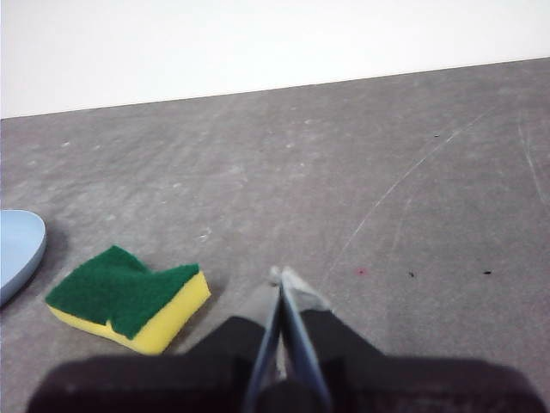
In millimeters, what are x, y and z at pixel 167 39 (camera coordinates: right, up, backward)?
(-223, 323, -757)

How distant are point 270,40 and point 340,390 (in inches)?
29.71

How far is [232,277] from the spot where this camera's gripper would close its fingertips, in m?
0.202

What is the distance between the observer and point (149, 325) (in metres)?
0.258

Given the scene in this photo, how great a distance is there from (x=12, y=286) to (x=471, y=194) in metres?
0.422

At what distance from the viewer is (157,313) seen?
0.862 feet

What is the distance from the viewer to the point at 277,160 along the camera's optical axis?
0.502m

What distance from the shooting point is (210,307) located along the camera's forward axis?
303 mm

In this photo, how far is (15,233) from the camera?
42.4 cm

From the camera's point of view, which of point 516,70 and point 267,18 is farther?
point 267,18

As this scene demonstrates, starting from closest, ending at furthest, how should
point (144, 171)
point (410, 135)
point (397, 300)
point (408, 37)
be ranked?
point (397, 300)
point (410, 135)
point (144, 171)
point (408, 37)

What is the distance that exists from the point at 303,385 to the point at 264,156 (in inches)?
17.99

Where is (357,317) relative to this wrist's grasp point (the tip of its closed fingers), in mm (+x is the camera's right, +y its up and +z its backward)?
(53, -53, -139)

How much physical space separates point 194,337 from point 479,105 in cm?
49.4

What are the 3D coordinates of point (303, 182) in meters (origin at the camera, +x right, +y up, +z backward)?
(0.025, 0.026, -0.443)

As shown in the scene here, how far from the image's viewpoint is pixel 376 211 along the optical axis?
0.375 meters

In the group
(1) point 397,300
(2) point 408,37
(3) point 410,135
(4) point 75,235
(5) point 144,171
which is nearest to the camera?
(1) point 397,300

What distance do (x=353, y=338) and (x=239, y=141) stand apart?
0.512m

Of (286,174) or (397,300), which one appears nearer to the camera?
(397,300)

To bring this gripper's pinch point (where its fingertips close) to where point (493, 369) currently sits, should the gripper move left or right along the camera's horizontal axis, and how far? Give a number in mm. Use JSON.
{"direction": "right", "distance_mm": 31}

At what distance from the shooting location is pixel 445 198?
1.231ft

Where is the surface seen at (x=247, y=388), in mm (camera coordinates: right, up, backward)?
(-6, -34, -72)

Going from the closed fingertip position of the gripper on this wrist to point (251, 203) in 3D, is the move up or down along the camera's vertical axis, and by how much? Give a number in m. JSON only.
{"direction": "up", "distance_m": 0.028}

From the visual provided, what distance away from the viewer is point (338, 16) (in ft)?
2.279

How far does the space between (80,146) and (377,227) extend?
54.5 cm

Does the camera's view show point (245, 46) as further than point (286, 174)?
Yes

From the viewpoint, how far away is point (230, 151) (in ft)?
1.813
